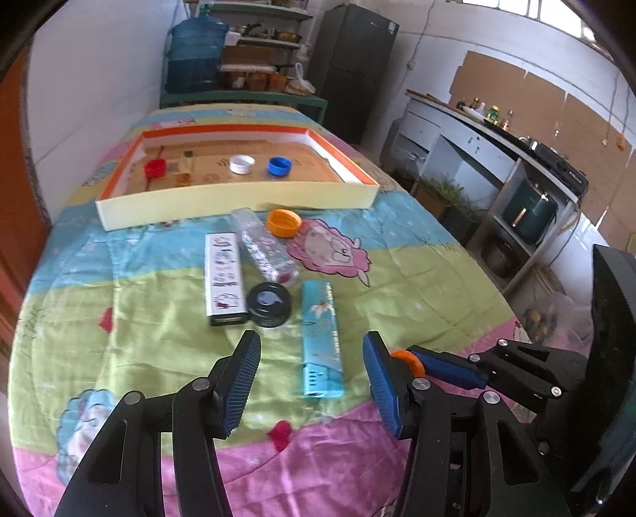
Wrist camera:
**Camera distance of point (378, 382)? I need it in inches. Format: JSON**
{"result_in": 3.5}

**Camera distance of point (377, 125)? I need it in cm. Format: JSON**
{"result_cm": 212.3}

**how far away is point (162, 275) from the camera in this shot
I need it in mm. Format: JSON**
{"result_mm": 156}

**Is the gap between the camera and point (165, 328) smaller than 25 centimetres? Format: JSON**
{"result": true}

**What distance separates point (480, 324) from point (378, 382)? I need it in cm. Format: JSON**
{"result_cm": 18.0}

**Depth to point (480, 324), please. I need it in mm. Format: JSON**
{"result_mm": 200}

